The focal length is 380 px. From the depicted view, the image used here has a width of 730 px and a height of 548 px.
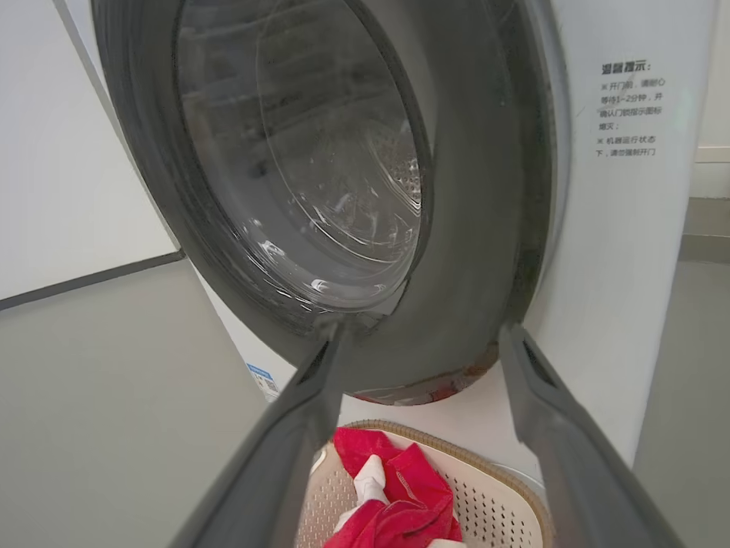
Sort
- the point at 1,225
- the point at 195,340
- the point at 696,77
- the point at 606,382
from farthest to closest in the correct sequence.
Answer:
the point at 1,225 > the point at 195,340 > the point at 606,382 > the point at 696,77

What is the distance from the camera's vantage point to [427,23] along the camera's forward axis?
191mm

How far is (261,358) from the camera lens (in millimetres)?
644

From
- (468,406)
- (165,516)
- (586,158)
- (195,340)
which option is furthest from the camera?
(195,340)

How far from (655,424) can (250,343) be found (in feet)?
2.150

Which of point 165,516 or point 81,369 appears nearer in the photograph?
point 165,516

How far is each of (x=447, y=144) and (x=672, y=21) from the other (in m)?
0.118

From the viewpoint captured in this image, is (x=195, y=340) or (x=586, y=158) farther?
(x=195, y=340)

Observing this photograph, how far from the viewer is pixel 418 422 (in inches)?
17.87

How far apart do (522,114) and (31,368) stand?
1.521 metres

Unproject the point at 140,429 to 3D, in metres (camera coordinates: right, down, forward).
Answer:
(-0.479, 0.333, 0.844)

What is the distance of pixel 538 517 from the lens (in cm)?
32.5

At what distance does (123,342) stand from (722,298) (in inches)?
63.00

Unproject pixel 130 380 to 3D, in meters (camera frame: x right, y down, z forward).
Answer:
(-0.601, 0.277, 1.030)

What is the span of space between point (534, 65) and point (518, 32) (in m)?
0.015

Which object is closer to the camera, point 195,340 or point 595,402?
point 595,402

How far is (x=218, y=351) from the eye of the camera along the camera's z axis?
1047 millimetres

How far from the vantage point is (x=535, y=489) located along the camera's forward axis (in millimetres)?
377

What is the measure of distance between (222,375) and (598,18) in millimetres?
964

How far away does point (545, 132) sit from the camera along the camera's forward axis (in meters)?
0.185

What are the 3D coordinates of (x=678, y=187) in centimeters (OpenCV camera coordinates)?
(16.9, -4.8, 18.8)

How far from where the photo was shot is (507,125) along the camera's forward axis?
19.0 centimetres

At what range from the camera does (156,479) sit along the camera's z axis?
703mm
